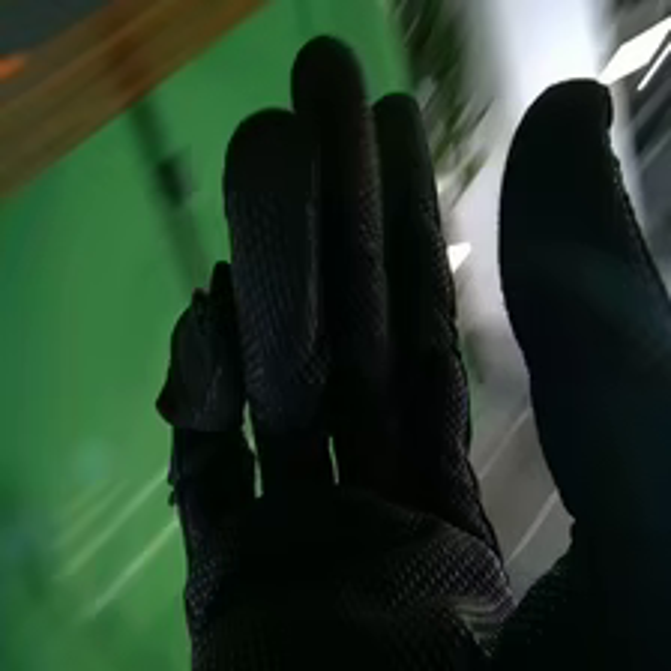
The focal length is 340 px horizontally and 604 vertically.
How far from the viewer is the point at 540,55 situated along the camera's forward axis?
7.489ft

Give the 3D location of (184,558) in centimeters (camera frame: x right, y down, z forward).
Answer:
(-58.0, 47.7, 126.3)

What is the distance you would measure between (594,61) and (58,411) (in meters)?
3.443

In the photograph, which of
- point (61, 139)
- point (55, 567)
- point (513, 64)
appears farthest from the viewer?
point (513, 64)

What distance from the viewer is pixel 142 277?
1171mm

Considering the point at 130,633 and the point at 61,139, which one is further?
the point at 130,633

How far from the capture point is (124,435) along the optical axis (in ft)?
3.854

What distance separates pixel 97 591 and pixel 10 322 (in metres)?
0.565

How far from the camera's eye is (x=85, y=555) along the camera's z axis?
113.5cm

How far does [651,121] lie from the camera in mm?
2729

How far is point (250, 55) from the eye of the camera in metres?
1.210

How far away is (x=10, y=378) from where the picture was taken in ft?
3.460

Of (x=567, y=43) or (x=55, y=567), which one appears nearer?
(x=55, y=567)

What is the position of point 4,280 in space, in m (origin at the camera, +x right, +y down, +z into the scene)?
(-1.035, -0.092, 1.041)

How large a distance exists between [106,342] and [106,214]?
0.244m

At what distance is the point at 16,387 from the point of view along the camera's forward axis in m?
1.061

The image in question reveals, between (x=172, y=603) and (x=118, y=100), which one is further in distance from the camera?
(x=172, y=603)

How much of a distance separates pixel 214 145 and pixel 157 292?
1.164ft

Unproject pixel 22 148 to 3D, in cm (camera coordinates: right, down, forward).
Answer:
(-27.8, -9.1, 29.5)

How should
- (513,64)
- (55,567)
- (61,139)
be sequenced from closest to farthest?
(61,139)
(55,567)
(513,64)

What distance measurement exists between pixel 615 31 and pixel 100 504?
145.95 inches

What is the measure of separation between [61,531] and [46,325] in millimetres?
386

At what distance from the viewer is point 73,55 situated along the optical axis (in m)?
0.256
